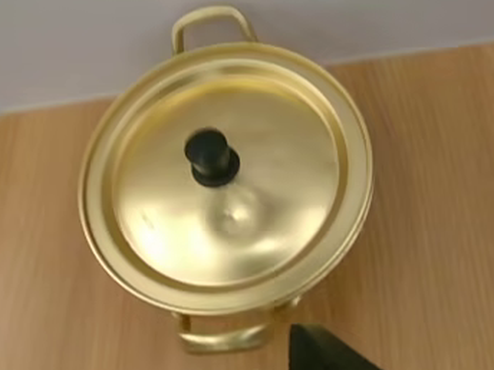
What does the black knob measure across? In m, please. Digits only.
0.025
